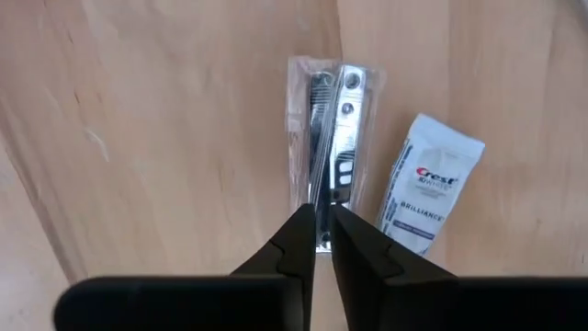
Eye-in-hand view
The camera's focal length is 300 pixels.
Depth to the packet seen at [333, 138], please. (Unit: cm) Just the number. 12.4
Give the depth of the tube seen at [429, 184] relative to the camera. (Unit: cm) Just the number. 12.8
What's the distance from my viewpoint to the spot at [434, 305]? (Unit: cm) Just the number. 4.1
Please report the distance between the lens and the spot at [136, 178]. (Unit: cm) Just the number. 12.4
Is the spot at [140, 211] in excess of 26 cm from the lens? Return a boolean. false
Looking at this photo, what's the depth of the spot at [525, 199]? (Unit: cm) Just the number. 15.2
farther from camera: the spot at [136, 288] or the spot at [87, 181]? spot at [87, 181]
Along the viewing direction, how far away is the spot at [250, 35]? (Unit: cm) Just the number. 11.3
